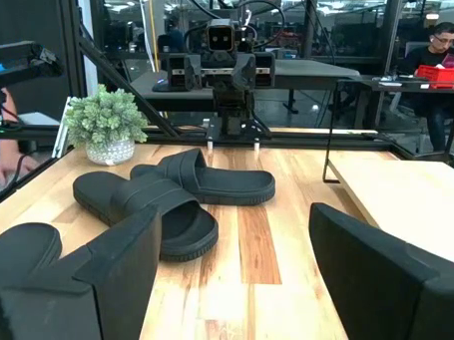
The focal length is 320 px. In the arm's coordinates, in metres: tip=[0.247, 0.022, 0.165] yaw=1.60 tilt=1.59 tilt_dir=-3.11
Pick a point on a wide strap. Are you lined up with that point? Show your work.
Wide strap: pixel (150, 189)
Where the gripper would land, going straight down: below the image
Gap right in the image ≈ -0.080 m
Gap up in the image ≈ 0.268 m
Image right, in the arm's axes = (cos(yaw), sin(yaw)) = (cos(1.60), sin(1.60)) = (-0.029, 1.000)
Image up, in the arm's axes = (-sin(yaw), cos(yaw)) = (-1.000, -0.029)
Move = gap right × image right + gap up × image up = -0.080 × (-0.029, 1.000) + 0.268 × (-1.000, -0.029) = (-0.266, -0.088) m
Goal = tip + move = (0.247, 0.022) + (-0.266, -0.088) = (-0.019, -0.066) m
Distance to move = √((-0.266)² + (-0.088)²) = 0.280 m
Lined up (within 0.02 m)? 0.280 ≥ 0.02, so no
